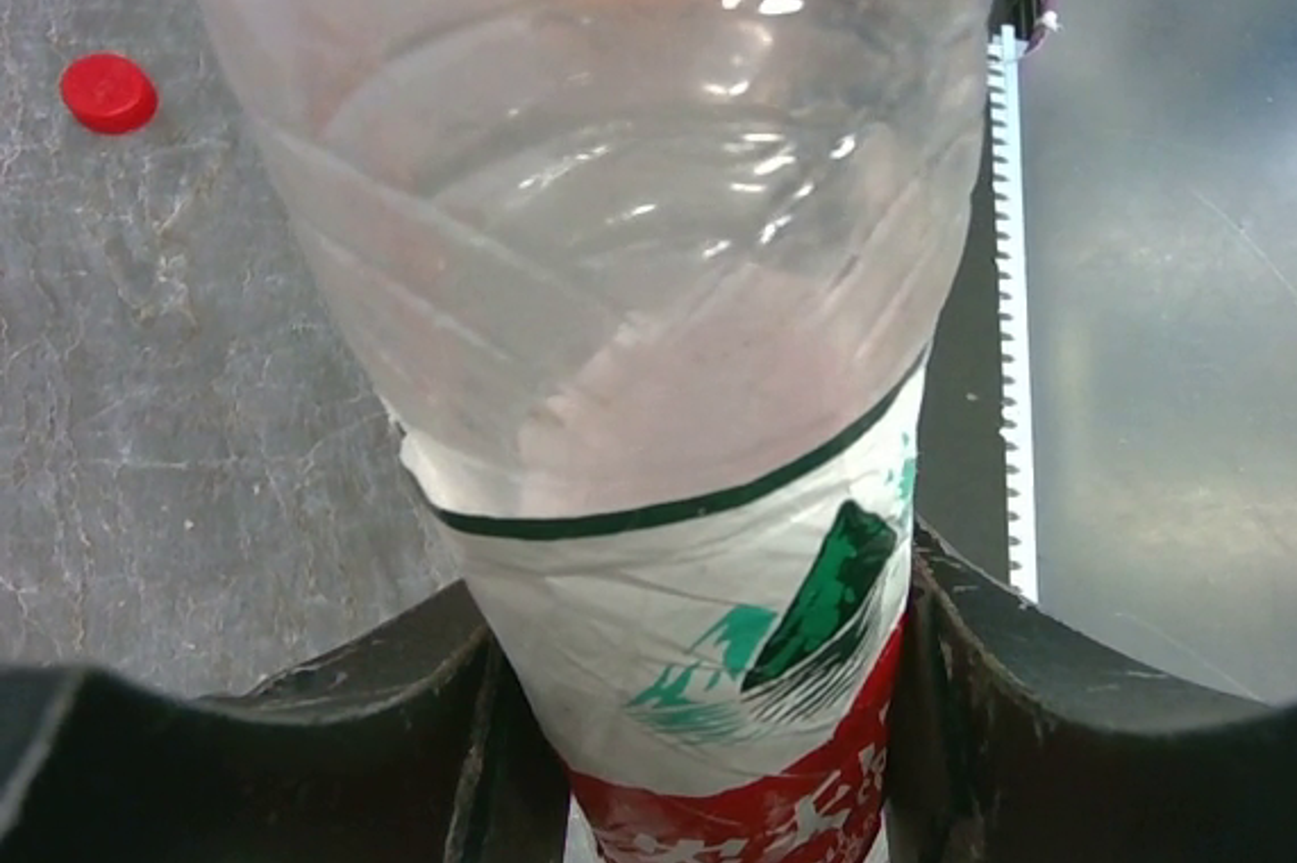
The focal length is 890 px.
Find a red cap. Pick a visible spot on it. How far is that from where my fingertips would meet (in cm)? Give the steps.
Where the fingertips would meet: pixel (728, 515), depth ≈ 14.9 cm
Red cap: pixel (107, 89), depth ≈ 36.0 cm
Ahead = object depth − fingertip depth = 36.0 − 14.9 = 21.1 cm
Right of the fingertips ≈ -25.6 cm
Down from the fingertips ≈ -14.6 cm
Distance = √(ahead² + right² + down²) = √(21.1² + (-25.6)² + (-14.6)²) = 36.2 cm
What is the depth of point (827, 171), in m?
0.064
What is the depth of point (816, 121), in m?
0.064
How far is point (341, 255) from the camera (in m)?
0.065
